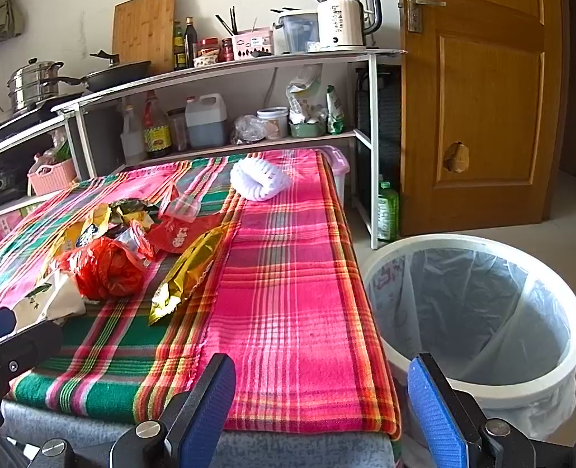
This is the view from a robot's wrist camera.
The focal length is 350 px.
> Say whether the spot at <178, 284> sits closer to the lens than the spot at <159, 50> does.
yes
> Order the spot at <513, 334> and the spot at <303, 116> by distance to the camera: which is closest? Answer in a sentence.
When the spot at <513, 334> and the spot at <303, 116> are compared by distance to the camera, the closer is the spot at <513, 334>.
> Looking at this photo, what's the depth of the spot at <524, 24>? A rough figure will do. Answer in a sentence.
Seen from the camera, the spot at <524, 24> lies at a depth of 0.93 m.
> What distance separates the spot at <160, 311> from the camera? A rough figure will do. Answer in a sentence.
From the viewpoint of this photo, the spot at <160, 311> is 0.23 m away.
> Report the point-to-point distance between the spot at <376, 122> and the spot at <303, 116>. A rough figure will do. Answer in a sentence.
In the real scene, the spot at <376, 122> and the spot at <303, 116> are separated by 0.34 m, point to point.
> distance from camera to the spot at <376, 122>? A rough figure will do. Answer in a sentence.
The camera is separated from the spot at <376, 122> by 1.05 m.
